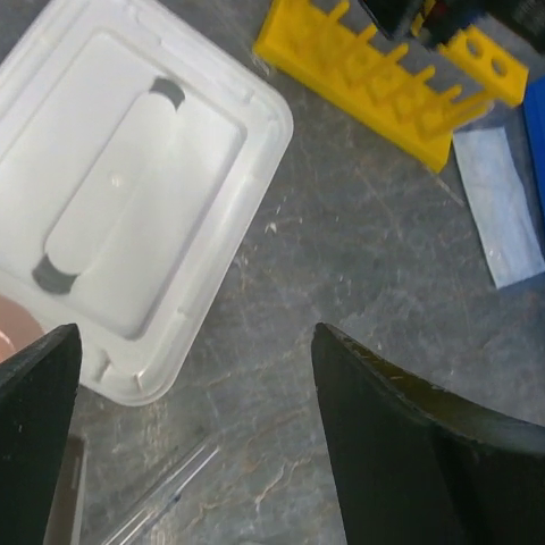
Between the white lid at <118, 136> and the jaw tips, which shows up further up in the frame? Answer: the white lid at <118, 136>
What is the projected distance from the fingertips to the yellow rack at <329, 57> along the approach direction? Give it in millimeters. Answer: 377
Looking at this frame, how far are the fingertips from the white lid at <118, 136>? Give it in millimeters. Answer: 275
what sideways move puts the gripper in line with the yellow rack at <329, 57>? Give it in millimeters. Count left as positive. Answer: -127
